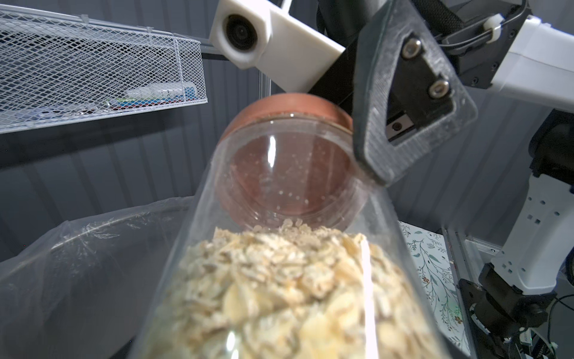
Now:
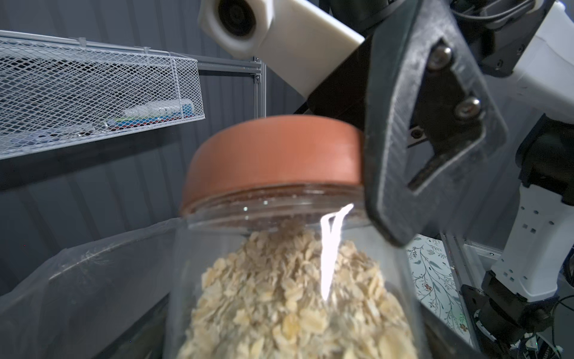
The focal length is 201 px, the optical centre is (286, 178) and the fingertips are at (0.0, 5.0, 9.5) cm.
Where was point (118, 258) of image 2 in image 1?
[118, 233]
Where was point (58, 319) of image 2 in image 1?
[60, 286]
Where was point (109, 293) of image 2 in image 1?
[110, 266]
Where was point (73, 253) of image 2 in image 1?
[75, 225]
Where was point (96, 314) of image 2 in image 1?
[97, 285]
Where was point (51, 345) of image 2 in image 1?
[54, 310]
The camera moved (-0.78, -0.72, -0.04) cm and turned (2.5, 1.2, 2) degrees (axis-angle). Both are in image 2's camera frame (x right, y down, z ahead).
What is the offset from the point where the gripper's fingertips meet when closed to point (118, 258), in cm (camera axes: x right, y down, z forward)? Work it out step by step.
Same point in image 1: (118, 233)
Lens distortion: small
Without the rotation = (118, 233) rotated by (-2.5, -1.2, -2) degrees = (111, 250)
Shift in y = 250 - 258 = -8 px, too small to triangulate
Depth ≈ 20.1 cm
Right of the camera ≈ -16.9 cm
Down from the camera ≈ 7.5 cm
Offset = (right, down, depth) - fingertips = (-16.9, 7.5, 20.1) - (0.0, 5.0, 9.5) = (-16.9, 2.5, 10.6) cm
Would closing now pinch that exact spot? no
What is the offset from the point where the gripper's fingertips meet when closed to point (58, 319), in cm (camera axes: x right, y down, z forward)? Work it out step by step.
Same point in image 1: (60, 286)
Lens distortion: small
Without the rotation = (60, 286) rotated by (-2.5, -1.2, -2) degrees = (48, 309)
Shift in x = 48 - 58 = -10 px
Pixels from centre = 48 - 286 = -238 px
Depth = (focal length × move right - pixels from centre × move ahead) / shift = (201 × (-0.78) - (-238) × (-0.04)) / (-10) = (-156.78 - 9.52) / (-10) = -166.3 / (-10) = 16.6 cm
Right of the camera ≈ -18.9 cm
Down from the camera ≈ 10.8 cm
Offset = (right, down, depth) - fingertips = (-18.9, 10.8, 16.6) - (0.0, 5.0, 9.5) = (-18.9, 5.8, 7.1) cm
Would closing now pinch that exact spot? no
